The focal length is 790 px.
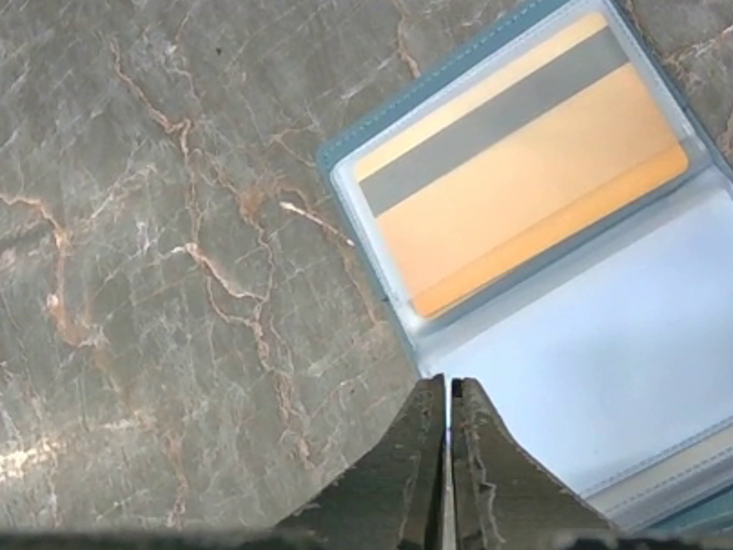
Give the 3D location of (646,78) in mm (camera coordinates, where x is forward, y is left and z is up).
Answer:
(206, -76, 53)

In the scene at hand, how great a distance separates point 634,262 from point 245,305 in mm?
130

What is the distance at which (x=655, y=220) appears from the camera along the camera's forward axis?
19.5 centimetres

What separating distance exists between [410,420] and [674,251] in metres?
0.106

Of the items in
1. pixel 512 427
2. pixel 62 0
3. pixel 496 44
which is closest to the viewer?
pixel 512 427

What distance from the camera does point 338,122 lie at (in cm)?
26.6

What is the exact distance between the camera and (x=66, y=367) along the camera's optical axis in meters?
0.299

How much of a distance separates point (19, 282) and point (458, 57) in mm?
193

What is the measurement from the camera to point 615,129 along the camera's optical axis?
0.207m

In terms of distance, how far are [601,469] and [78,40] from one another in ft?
0.887

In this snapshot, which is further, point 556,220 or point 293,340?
point 293,340

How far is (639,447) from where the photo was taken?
0.183 m

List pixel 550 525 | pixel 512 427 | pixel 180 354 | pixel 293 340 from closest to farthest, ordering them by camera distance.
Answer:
pixel 550 525 < pixel 512 427 < pixel 293 340 < pixel 180 354

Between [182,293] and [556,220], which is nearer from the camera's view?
[556,220]

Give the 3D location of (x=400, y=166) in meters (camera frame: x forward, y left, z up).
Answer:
(0.236, -0.011, 0.032)

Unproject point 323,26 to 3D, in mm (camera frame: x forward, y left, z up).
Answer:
(278, 14, 86)

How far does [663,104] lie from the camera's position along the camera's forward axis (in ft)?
0.666

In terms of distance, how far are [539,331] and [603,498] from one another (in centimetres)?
4.5

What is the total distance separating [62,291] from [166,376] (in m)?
0.063

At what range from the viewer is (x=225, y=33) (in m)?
0.299

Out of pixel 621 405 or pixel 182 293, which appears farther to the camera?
pixel 182 293

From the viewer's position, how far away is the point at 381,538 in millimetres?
75

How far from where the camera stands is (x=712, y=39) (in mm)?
212
